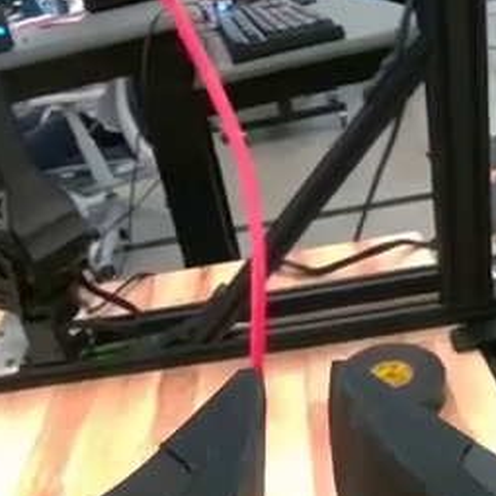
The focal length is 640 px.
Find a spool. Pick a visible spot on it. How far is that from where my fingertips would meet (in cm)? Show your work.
Where the fingertips would meet: at (301, 398), depth ≈ 11.0 cm
Spool: at (405, 366), depth ≈ 47.1 cm
Forward = object depth - fingertip depth = 47.1 - 11.0 = 36.1 cm
Right of the fingertips ≈ 11.0 cm
Down from the fingertips ≈ 4.0 cm
Total distance = √(forward² + right² + down²) = √(36.1² + 11.0² + 4.0²) = 38.0 cm
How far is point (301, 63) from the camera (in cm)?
84.0
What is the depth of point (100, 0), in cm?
114.5
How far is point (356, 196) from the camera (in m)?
2.60
